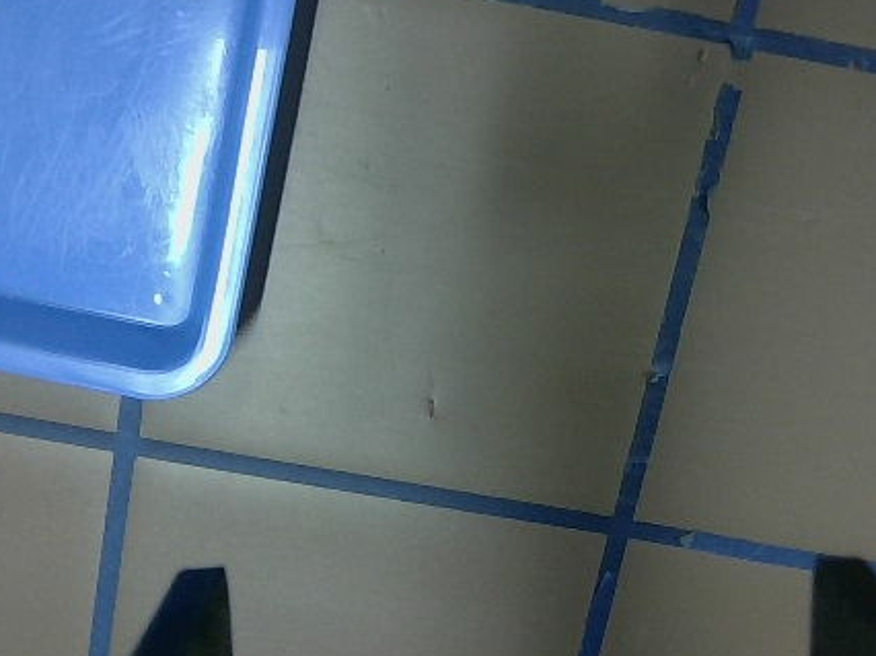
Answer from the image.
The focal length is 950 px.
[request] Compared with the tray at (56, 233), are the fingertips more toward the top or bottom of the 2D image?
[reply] bottom
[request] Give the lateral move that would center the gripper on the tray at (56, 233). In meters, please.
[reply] 0.187 left
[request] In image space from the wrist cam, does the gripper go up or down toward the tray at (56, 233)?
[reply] up
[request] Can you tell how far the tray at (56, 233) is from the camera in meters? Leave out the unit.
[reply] 0.429
